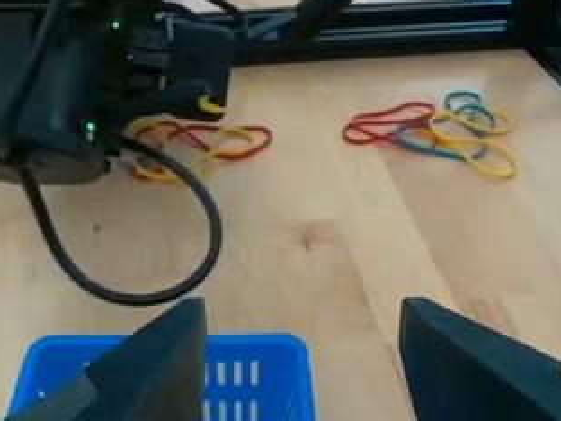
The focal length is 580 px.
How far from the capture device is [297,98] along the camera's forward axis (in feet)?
1.580

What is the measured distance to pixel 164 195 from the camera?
38.6cm

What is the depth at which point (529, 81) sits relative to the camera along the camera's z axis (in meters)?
0.513

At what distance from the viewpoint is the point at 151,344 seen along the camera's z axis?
0.083 metres

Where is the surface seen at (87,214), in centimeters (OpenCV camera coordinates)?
(-12.5, 0.3, 37.0)

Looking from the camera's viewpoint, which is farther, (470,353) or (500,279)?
(500,279)

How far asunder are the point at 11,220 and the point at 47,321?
0.090 metres

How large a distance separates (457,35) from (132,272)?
1.234 ft

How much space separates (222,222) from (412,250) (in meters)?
0.119

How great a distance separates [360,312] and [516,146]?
0.206 m

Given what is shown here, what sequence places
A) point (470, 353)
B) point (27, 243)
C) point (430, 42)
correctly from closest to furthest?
point (470, 353) < point (27, 243) < point (430, 42)

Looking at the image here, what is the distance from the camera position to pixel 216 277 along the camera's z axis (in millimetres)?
335

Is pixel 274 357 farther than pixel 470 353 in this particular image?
Yes

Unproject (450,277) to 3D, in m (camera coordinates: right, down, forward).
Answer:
(0.098, 0.040, 0.343)

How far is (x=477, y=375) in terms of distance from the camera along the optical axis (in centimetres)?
7.9

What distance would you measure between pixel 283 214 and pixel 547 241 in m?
0.165

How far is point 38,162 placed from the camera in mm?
242

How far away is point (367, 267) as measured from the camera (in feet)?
1.136

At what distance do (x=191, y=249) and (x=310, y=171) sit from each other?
10.7 centimetres

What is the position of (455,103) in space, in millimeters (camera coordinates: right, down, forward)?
(141, -86, 482)

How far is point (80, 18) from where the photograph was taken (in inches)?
9.61

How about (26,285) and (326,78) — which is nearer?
(26,285)

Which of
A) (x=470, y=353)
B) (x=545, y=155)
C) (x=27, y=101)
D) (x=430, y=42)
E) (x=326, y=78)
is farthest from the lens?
(x=430, y=42)
